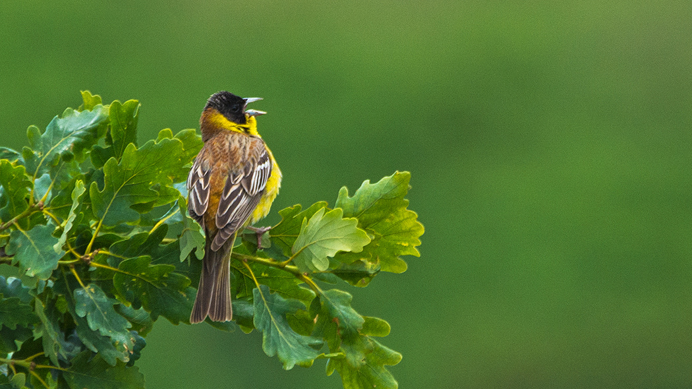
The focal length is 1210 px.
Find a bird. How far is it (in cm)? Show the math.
Location: (229, 192)
Opposite edges: (211, 319), (238, 97)
Apparent size = √((238 - 211)² + (319 - 97)²) = 224 px
True size ≈ 15.3 cm
Distance = focal length · true size / apparent size = 1210 · 15.3 / 224 = 82.6 cm
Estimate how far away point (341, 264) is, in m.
0.661
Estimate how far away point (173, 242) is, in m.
0.633
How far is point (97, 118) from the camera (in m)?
0.653
